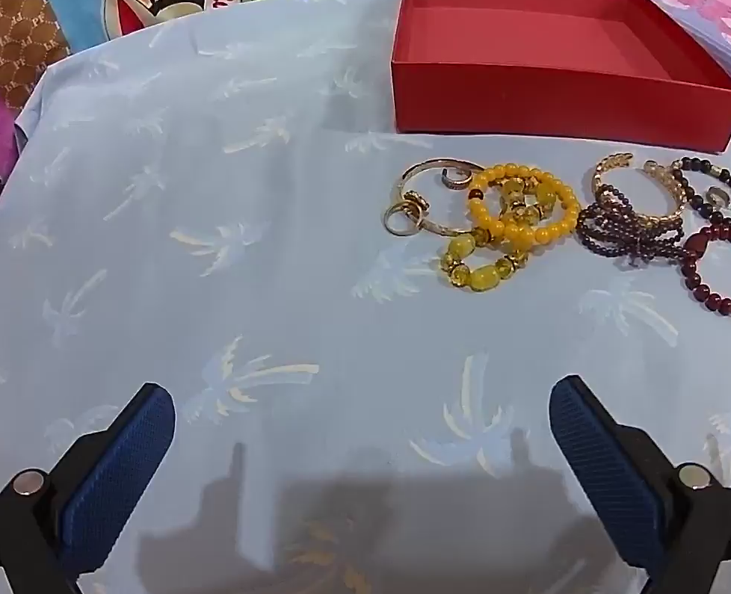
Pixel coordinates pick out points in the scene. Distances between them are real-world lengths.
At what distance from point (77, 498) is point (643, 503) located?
0.328 feet

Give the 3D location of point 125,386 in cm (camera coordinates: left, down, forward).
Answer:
(11.0, 4.4, 19.0)

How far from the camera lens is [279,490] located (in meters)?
0.160

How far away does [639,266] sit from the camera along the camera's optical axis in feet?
0.652

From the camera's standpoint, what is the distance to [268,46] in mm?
384

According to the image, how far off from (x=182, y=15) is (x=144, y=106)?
161 millimetres

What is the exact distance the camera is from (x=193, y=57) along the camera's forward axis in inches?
15.47

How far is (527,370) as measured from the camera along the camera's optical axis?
177 millimetres

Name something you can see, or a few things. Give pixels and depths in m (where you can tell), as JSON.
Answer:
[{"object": "yellow bead bracelet", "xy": [522, 205]}, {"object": "empty red box", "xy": [563, 103], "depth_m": 0.236}, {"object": "dark purple bead strand", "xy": [620, 226]}, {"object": "thin gold bangle", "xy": [425, 204]}]

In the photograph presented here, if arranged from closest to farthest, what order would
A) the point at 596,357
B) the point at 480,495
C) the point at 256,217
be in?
the point at 480,495
the point at 596,357
the point at 256,217

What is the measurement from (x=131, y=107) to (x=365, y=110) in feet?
0.722

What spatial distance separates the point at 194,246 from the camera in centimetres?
23.8

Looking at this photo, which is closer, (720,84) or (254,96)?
(720,84)

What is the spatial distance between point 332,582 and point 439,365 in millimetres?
94

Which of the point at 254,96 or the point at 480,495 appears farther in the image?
the point at 254,96

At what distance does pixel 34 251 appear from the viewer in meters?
0.251

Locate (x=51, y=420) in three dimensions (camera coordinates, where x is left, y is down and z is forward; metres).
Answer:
(0.151, 0.064, 0.180)

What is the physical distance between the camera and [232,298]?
0.705ft
